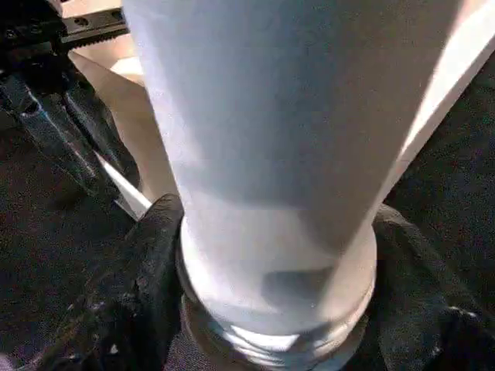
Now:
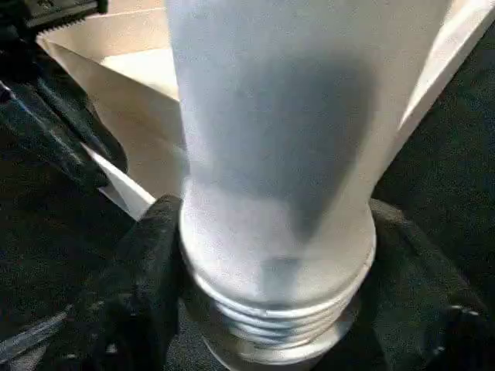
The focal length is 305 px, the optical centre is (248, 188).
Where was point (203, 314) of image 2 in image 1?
on the gripper
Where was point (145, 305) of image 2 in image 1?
on the gripper
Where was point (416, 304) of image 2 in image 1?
on the gripper
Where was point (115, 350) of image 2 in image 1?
on the gripper
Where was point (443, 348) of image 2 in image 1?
on the gripper
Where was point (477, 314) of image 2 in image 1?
on the gripper
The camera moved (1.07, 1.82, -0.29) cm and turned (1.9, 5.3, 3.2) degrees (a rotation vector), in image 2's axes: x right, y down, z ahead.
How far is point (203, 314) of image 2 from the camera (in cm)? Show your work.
In image 1: it moves with the camera, so can't triangulate
Estimated depth ~ 8.0 cm
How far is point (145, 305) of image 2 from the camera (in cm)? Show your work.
In image 1: it moves with the camera, so can't triangulate
Estimated depth ~ 5.8 cm
